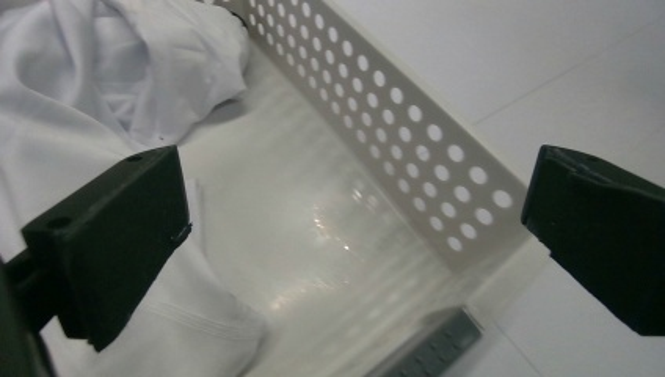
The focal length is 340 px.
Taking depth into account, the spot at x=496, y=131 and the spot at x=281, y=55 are 18.6 cm apart.
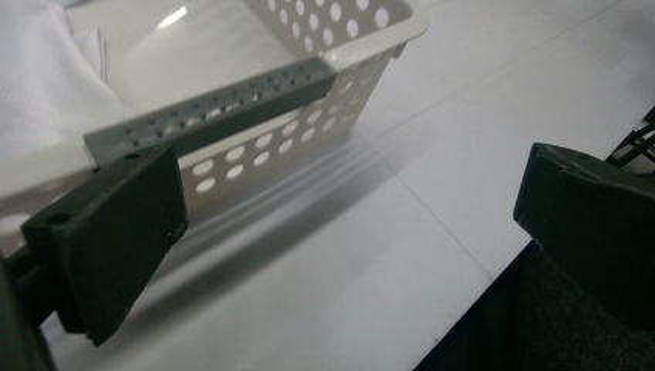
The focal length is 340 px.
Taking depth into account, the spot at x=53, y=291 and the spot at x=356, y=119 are 17.3 cm apart.
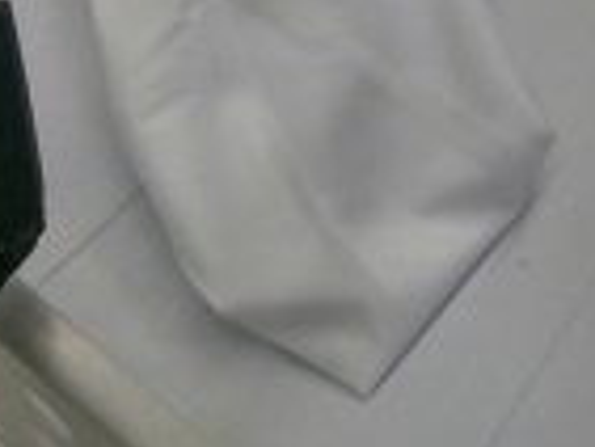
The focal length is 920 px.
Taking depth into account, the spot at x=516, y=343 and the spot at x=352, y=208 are 4.7 cm apart.
